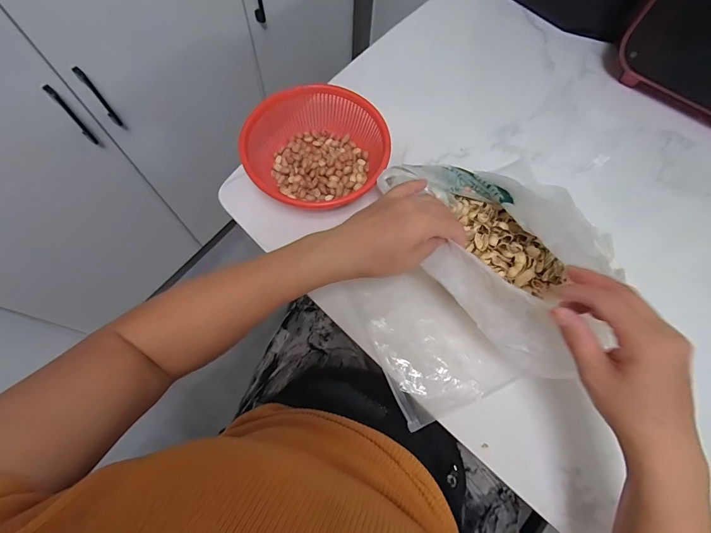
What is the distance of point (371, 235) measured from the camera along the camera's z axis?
307 mm

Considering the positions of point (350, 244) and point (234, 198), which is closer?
point (350, 244)

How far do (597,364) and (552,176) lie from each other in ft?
1.115

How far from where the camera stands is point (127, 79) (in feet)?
2.133

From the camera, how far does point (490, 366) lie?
16.03 inches

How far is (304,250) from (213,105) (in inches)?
27.35

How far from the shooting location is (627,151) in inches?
21.11

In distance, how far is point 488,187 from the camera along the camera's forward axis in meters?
0.434

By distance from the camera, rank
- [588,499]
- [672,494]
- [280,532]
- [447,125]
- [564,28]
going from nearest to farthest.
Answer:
[280,532], [672,494], [588,499], [447,125], [564,28]

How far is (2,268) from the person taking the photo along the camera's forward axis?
765 millimetres

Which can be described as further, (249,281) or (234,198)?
(234,198)

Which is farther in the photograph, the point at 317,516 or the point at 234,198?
the point at 234,198

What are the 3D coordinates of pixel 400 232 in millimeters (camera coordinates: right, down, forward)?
(38, -29, 306)

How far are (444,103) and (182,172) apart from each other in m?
0.661

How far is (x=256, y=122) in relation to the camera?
46.1 cm

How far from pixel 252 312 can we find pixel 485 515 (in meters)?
0.405

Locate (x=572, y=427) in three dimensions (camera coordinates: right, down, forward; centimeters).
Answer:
(22.7, 16.8, 38.1)

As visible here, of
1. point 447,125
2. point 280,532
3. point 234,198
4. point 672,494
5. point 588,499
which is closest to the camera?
point 280,532

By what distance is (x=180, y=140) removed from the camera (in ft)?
2.733

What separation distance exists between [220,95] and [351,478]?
2.771 ft

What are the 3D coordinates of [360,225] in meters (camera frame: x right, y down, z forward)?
(0.004, -0.035, 0.311)

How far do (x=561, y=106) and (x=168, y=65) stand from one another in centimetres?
69.8

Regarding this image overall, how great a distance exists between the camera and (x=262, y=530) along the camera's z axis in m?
0.210
